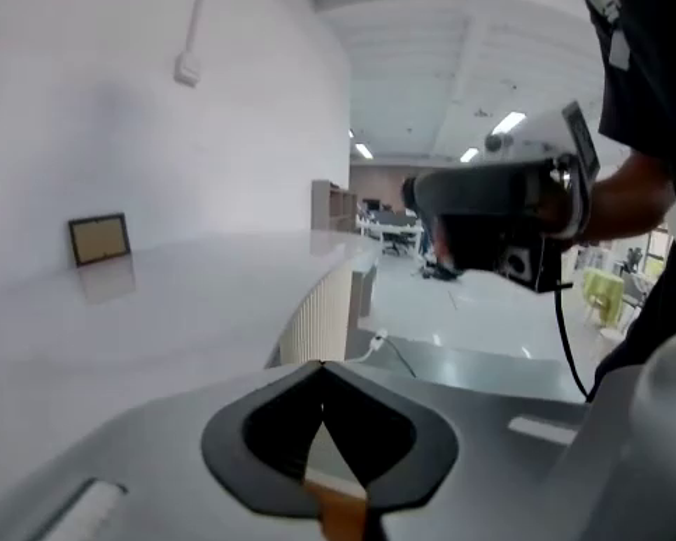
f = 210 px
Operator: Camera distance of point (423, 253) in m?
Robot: The distance from the camera to point (423, 253) comes out to 4.40 metres.
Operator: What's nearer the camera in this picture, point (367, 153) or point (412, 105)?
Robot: Depth-wise, of point (367, 153) and point (412, 105), the nearer is point (412, 105).
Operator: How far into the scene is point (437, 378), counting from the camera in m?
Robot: Point (437, 378) sits 1.07 metres from the camera.
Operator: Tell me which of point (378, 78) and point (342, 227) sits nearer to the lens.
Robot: Of point (378, 78) and point (342, 227), the shallower in depth is point (342, 227).
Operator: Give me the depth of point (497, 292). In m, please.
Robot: Looking through the camera, point (497, 292) is about 2.85 metres away.
